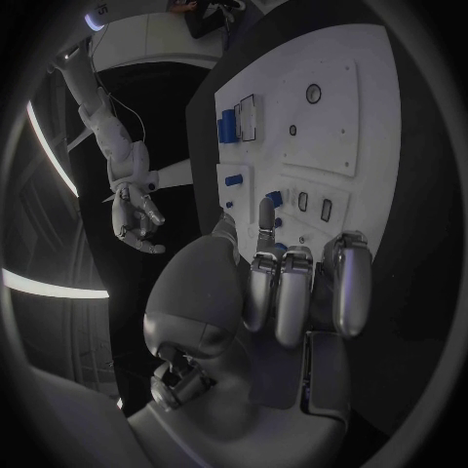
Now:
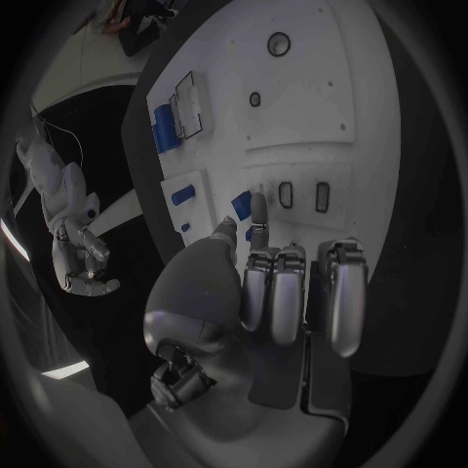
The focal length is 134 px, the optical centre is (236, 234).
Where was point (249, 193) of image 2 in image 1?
[279, 193]
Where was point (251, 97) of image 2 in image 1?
[290, 127]
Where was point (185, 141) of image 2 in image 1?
[242, 142]
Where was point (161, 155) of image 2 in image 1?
[221, 144]
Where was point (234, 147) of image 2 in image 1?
[275, 158]
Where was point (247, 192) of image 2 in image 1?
[277, 192]
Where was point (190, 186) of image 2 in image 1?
[240, 175]
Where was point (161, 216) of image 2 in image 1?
[209, 191]
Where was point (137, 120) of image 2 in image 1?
[204, 107]
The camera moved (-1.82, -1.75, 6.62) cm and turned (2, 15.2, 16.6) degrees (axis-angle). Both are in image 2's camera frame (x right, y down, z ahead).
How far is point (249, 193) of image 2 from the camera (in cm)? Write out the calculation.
Same point in image 1: (279, 193)
Lens distortion: too large to triangulate
Estimated depth: about 15.3 cm
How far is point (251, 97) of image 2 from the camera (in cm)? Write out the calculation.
Same point in image 1: (290, 127)
Lens distortion: too large to triangulate
Estimated depth: about 10.4 cm
